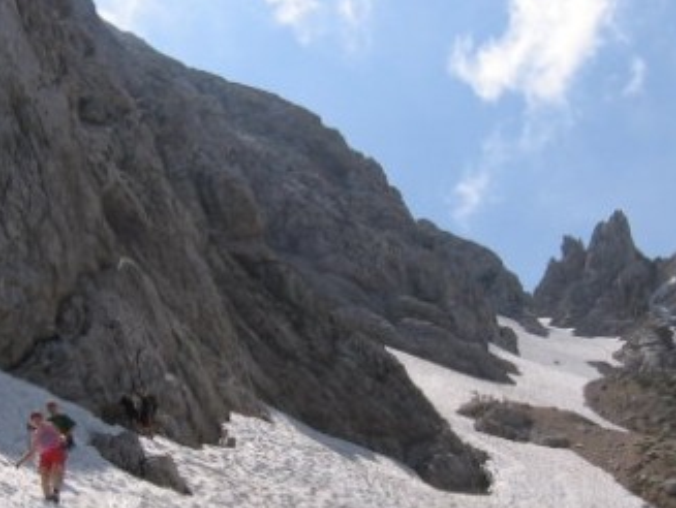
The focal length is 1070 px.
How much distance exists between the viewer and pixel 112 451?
23529mm

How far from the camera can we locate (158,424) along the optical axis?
28301mm

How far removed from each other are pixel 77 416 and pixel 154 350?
5.90 m

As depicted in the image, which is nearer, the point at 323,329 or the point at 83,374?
the point at 83,374

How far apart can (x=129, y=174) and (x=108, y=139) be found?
1.74m

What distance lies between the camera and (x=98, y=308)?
30.6 metres

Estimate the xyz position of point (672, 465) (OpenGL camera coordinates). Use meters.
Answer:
(15.31, -9.70, -48.56)

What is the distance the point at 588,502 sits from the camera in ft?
148

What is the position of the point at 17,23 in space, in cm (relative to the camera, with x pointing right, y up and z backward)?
(-1058, 757, -3560)

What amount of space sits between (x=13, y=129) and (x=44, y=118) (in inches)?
102

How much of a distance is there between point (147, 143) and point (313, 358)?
12.1 m

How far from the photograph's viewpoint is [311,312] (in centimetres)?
5125

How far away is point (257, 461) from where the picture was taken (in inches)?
1231

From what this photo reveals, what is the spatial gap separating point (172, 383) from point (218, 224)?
26669 millimetres

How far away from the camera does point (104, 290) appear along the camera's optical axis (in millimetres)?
31699

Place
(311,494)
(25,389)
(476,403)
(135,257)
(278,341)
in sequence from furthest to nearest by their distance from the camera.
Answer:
(476,403) > (278,341) > (135,257) > (311,494) > (25,389)

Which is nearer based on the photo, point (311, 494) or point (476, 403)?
point (311, 494)

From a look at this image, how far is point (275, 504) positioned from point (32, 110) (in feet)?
48.6

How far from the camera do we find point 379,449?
45.3m

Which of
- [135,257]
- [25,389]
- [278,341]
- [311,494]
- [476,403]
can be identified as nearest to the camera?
[25,389]

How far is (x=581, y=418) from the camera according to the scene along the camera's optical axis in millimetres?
65694

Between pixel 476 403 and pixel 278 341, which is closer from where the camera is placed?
pixel 278 341

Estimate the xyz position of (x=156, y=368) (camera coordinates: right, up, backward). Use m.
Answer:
(-5.20, -3.28, -30.22)
